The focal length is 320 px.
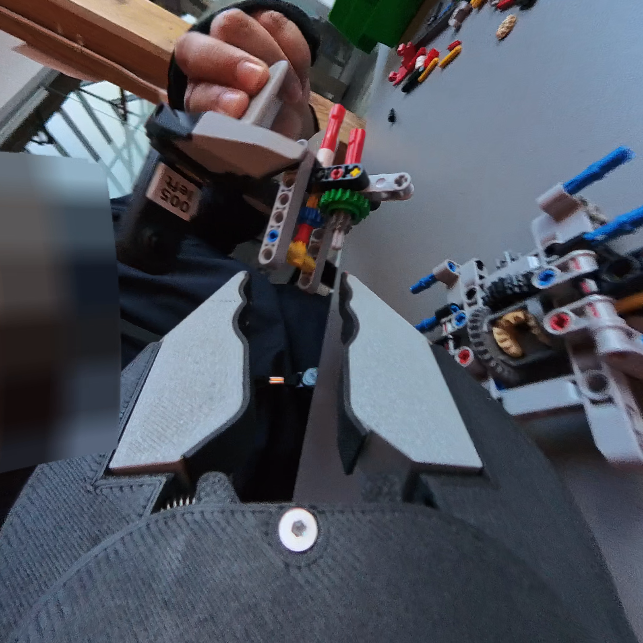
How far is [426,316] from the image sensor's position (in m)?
0.19

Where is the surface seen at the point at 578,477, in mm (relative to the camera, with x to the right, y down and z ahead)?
(74, 45, 104)

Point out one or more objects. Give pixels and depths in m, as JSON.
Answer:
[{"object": "grey table", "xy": [517, 130], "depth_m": 0.175}]

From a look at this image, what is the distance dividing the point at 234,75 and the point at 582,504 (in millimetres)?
214

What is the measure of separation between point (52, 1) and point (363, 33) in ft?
2.87

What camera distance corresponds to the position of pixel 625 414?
0.09m

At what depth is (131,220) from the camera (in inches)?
8.48

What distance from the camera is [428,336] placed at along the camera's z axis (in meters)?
0.18

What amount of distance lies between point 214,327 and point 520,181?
158mm

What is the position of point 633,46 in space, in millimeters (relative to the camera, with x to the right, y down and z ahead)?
(120, -108, 131)

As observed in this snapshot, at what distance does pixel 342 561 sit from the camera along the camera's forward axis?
4.9cm

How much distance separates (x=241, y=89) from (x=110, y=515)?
179 millimetres

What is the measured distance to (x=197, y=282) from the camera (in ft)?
1.20

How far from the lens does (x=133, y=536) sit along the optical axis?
0.05m

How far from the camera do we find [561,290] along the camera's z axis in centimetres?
10.4
